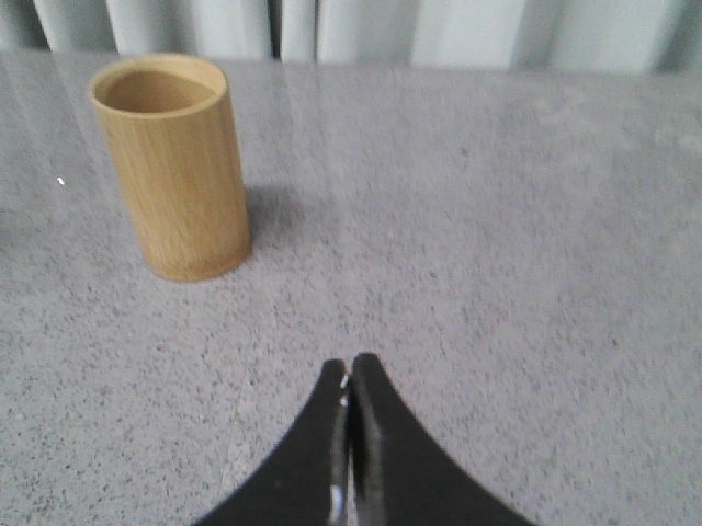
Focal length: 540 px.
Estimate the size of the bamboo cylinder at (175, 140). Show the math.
True span ≈ 15.1 cm
Endpoints: (148, 56), (218, 274)
Apparent span = √((218 - 148)² + (274 - 56)²) = 229 px
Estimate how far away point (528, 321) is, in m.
0.364
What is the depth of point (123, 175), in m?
0.320
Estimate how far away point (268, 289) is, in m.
0.379
